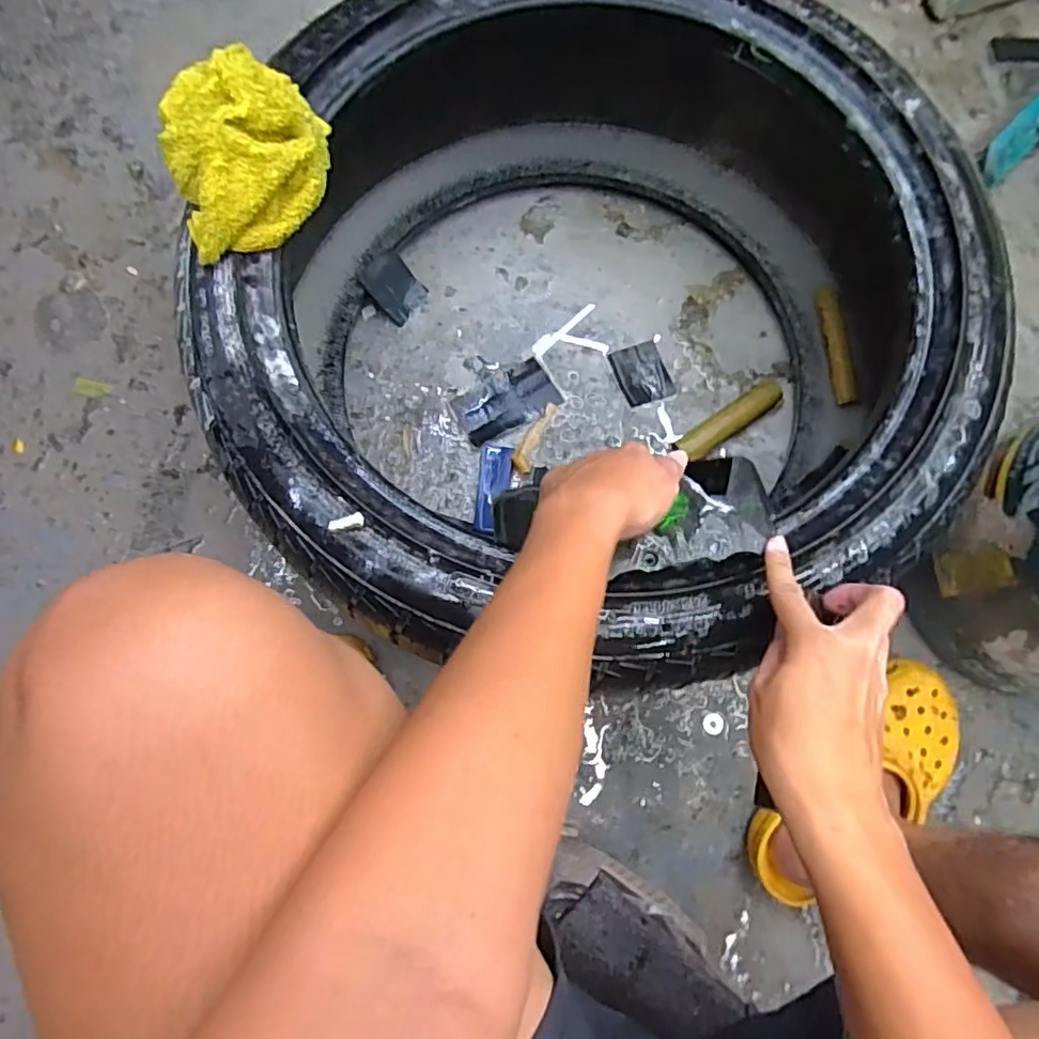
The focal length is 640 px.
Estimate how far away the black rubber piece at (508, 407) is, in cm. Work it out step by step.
Endpoints: (461, 429), (551, 378)
True size ≈ 12.0 cm
Size in the image = sqrt((551 - 461)^2 + (429 - 378)^2) = 103 px
Depth = focal length * true size / size in the image = 640 * 12.0 / 103 = 74.6 cm
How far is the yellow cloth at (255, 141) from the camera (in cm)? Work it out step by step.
Endpoints: (240, 43), (240, 253)
True size ≈ 15.7 cm
Size in the image = 253 - 43 = 210 px
Depth = focal length * true size / size in the image = 640 * 15.7 / 210 = 47.8 cm
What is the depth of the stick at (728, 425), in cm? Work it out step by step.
Endpoints: (684, 452), (780, 385)
True size ≈ 13.3 cm
Size in the image = sqrt((780 - 684)^2 + (452 - 385)^2) = 117 px
Depth = focal length * true size / size in the image = 640 * 13.3 / 117 = 72.8 cm
